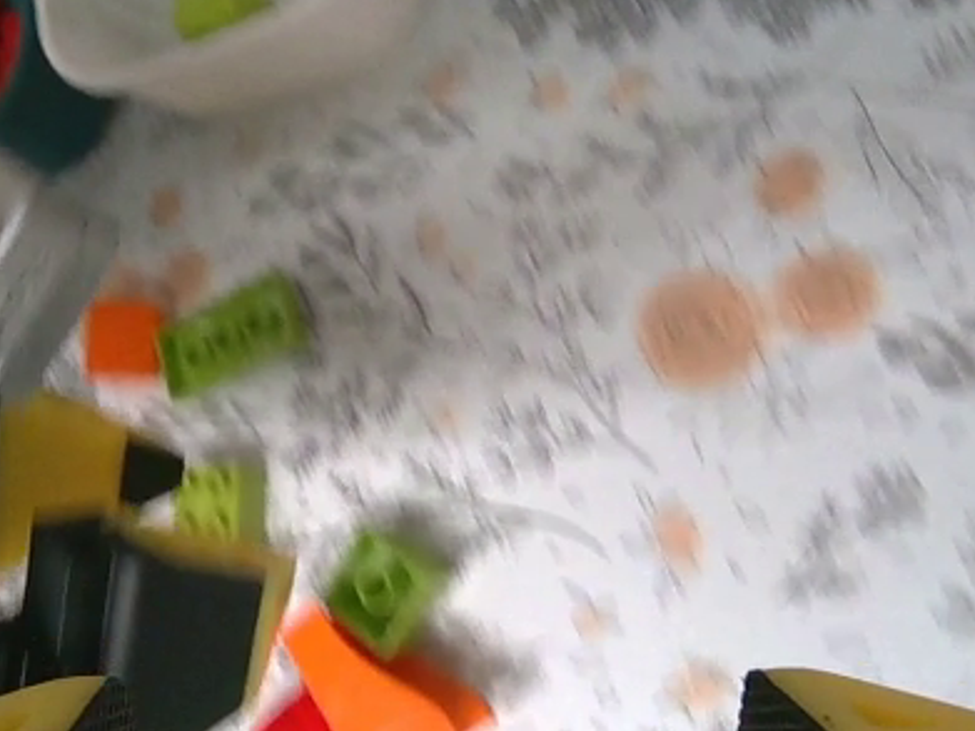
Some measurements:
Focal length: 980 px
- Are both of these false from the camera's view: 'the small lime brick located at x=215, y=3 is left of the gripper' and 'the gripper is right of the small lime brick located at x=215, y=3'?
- No
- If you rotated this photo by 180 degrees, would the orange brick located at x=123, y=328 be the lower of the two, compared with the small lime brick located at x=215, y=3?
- No
